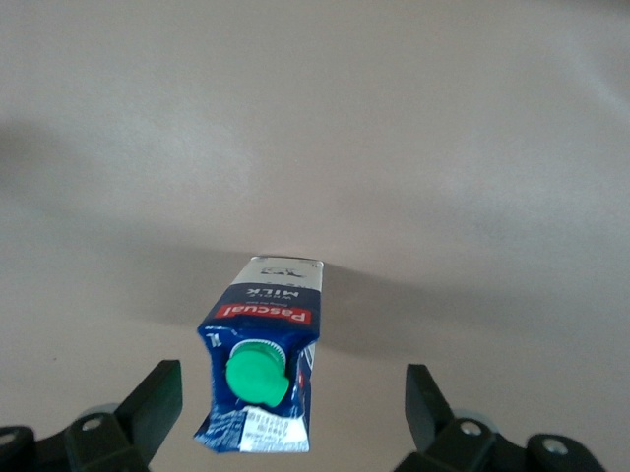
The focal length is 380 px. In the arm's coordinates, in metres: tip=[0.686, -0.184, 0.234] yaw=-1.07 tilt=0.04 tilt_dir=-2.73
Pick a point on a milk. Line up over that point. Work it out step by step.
Milk: at (261, 354)
Spot straight below the gripper: (300, 339)
Offset right in the picture: about -0.020 m
Offset up in the picture: about -0.004 m
Picture right, in the arm's axes = (cos(yaw), sin(yaw)) = (cos(-1.07), sin(-1.07)) = (0.480, -0.877)
Picture up, in the arm's axes = (-sin(yaw), cos(yaw)) = (0.877, 0.480)
Move = offset right * picture right + offset up * picture up = -0.020 * (0.480, -0.877) + (-0.004) * (0.877, 0.480) = (-0.013, 0.016) m
Goal = tip + move = (0.686, -0.184) + (-0.013, 0.016) = (0.673, -0.168) m
Length of the move = sqrt((-0.013)^2 + 0.016^2) = 0.021 m
Lined up before the move (within 0.02 m)? 0.021 >= 0.02, so no
